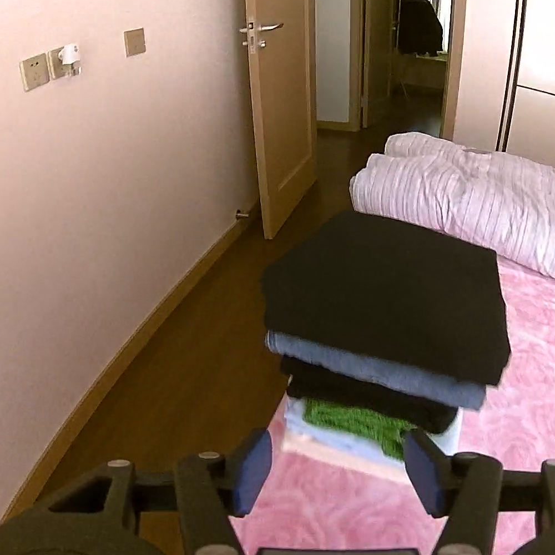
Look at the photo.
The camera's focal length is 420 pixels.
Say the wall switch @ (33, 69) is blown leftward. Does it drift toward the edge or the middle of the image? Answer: The edge
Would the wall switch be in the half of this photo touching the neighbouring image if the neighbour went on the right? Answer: No
